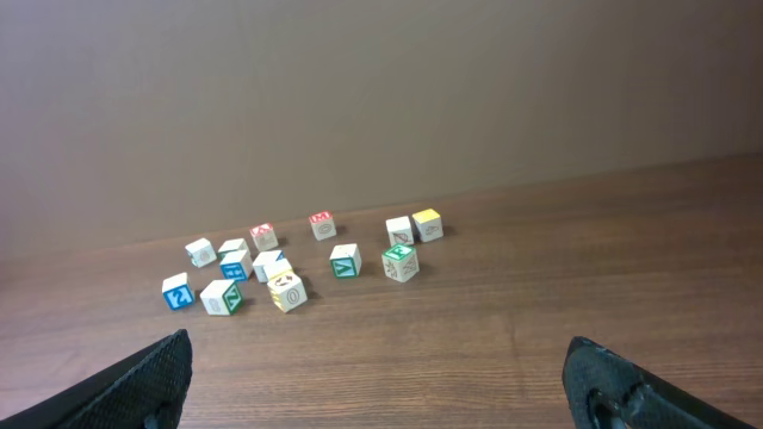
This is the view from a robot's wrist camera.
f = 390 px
To set a cup down as far from the pale cube located at (221, 296) as possible, which side of the image should it go on, left or right?
A) left
B) right
B
To crop this photo so the pale cube located at (221, 296) is cut out but the green-faced cube located at (398, 257) stays in, which side should be trimmed: left or right?
A) right
B) left
B
